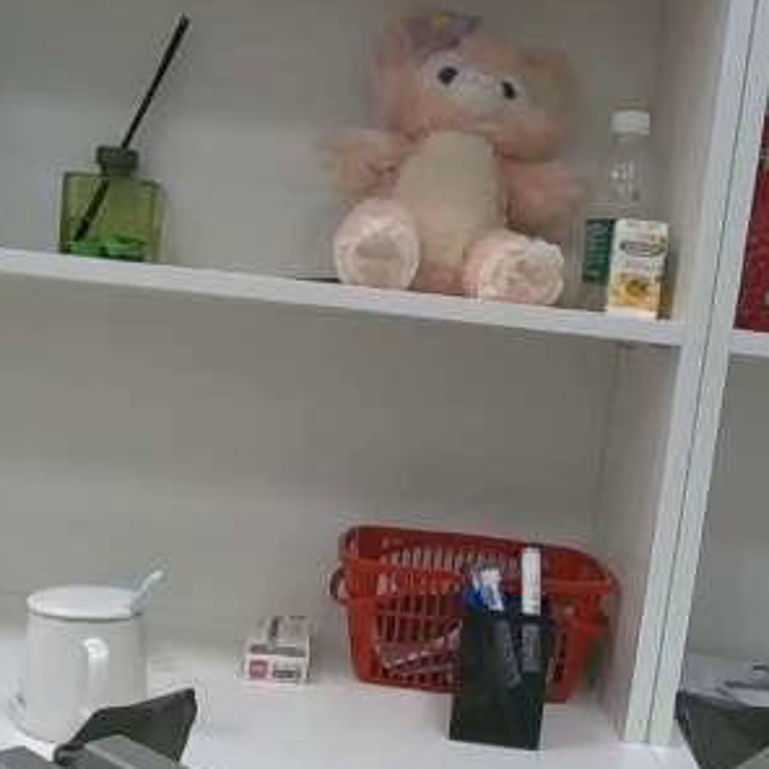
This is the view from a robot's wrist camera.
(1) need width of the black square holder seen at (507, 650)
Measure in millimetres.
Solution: 70
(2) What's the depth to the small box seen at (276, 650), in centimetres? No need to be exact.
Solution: 90
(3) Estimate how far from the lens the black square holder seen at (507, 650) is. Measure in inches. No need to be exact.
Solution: 31
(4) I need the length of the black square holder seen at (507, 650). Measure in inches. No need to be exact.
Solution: 4
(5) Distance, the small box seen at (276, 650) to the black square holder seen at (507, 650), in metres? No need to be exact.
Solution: 0.23
